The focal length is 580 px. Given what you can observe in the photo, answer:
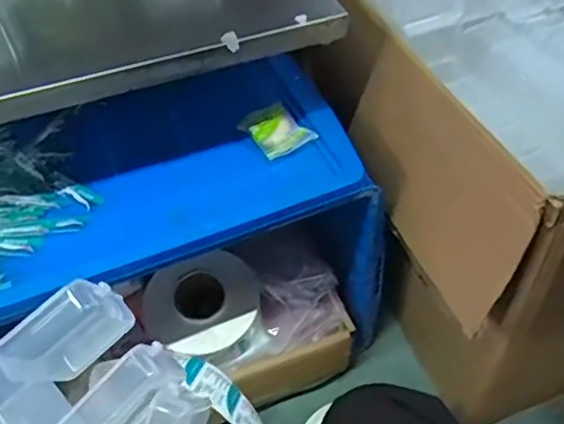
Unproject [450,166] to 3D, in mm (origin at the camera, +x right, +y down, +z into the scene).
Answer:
(181, -49, 619)

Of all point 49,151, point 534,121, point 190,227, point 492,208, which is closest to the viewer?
point 492,208

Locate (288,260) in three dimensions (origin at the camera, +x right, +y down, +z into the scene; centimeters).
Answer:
(1.1, 8.0, 95.4)

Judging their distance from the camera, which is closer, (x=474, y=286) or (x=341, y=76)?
(x=474, y=286)

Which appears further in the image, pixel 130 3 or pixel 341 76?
pixel 341 76

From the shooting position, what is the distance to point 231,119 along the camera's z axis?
939 millimetres

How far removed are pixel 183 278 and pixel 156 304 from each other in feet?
0.197

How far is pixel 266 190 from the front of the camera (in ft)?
2.386

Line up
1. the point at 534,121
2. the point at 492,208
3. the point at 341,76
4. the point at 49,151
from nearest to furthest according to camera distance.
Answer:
1. the point at 492,208
2. the point at 534,121
3. the point at 49,151
4. the point at 341,76

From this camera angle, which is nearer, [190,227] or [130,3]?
[190,227]

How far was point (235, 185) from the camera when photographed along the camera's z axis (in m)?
0.736

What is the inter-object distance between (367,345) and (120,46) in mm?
660

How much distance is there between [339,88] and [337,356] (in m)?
0.438

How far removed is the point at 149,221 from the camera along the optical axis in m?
0.715

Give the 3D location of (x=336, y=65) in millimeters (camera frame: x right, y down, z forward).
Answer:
(89, -240, 945)

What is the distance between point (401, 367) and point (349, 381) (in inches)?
3.74

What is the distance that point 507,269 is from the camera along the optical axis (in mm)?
584

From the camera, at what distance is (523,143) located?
67.3 centimetres

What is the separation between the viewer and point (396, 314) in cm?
106.6

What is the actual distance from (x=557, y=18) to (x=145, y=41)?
1.900ft

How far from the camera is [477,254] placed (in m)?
0.620

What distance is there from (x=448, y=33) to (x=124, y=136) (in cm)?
48.2

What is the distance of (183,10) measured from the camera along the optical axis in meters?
0.838
